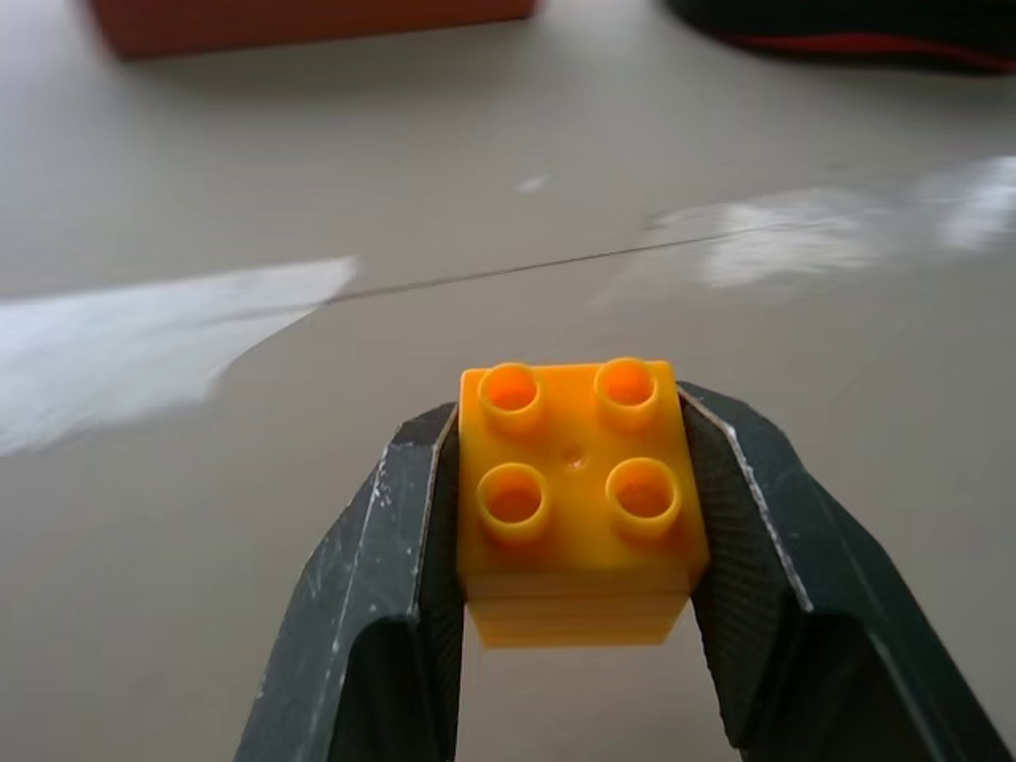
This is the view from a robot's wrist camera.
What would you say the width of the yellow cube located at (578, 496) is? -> 3.1 centimeters
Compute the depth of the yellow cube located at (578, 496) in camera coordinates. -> 8.2 centimeters
